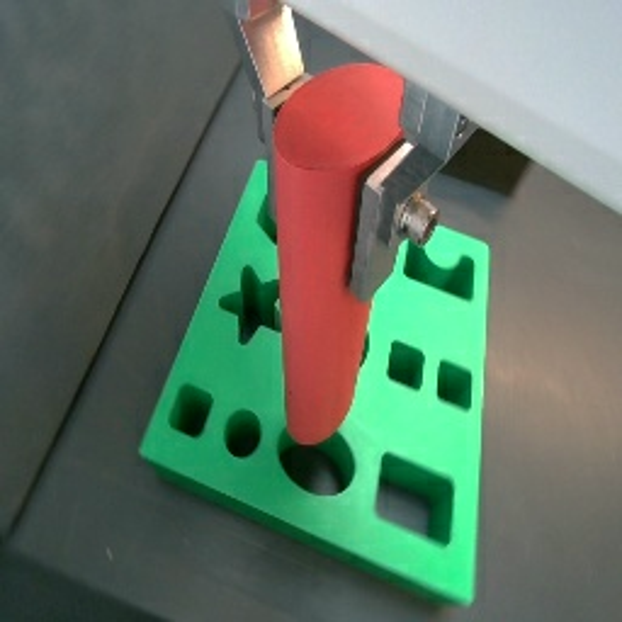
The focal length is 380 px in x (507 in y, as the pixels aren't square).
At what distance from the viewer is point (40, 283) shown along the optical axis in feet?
0.99

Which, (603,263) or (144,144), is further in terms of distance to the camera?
(603,263)

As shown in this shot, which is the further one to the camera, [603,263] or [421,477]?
[603,263]

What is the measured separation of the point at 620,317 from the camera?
1.289ft

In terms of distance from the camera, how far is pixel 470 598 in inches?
9.39

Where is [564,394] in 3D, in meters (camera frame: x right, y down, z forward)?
(0.245, 0.057, 0.354)

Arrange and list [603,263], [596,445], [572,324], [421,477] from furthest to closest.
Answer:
[603,263]
[572,324]
[596,445]
[421,477]

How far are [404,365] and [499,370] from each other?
0.10 m

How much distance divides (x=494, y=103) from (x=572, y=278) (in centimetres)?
42.4

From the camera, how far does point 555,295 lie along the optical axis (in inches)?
15.71

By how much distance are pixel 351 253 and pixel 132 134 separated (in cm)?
32.6

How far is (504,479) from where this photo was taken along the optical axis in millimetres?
319

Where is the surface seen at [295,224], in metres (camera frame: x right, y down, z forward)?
(-0.003, -0.023, 0.130)

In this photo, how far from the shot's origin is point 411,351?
31.0cm

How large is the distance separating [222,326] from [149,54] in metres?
0.25

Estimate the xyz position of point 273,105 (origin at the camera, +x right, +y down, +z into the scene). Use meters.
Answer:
(-0.010, -0.050, 0.123)

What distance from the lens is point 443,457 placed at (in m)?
0.27

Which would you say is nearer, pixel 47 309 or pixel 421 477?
pixel 421 477

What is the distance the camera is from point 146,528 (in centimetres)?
28.7

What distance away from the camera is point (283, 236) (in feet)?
0.46

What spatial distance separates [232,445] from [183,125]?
285 mm

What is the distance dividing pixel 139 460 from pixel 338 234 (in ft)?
0.83

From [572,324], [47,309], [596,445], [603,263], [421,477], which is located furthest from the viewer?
[603,263]
